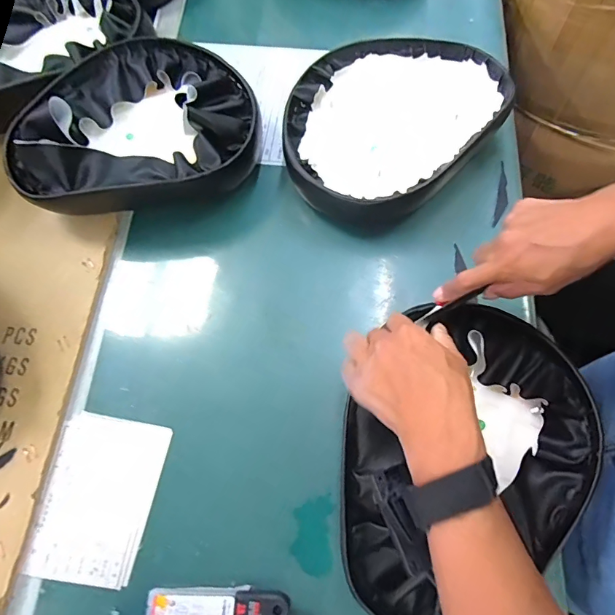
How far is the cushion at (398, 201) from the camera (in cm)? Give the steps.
Endpoints: (283, 115), (509, 115)
True span ≈ 28.4 cm
Span in the image = 509 − 283 = 226 px
Focal length ≈ 420 px
Depth = focal length × true span / span in the image = 420 × 28.4 / 226 = 52.8 cm
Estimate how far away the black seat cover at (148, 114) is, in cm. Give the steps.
Endpoints: (3, 148), (259, 109)
True span ≈ 31.6 cm
Span in the image = √((259 − 3)² + (148 − 109)²) = 259 px
Depth = focal length × true span / span in the image = 420 × 31.6 / 259 = 51.2 cm
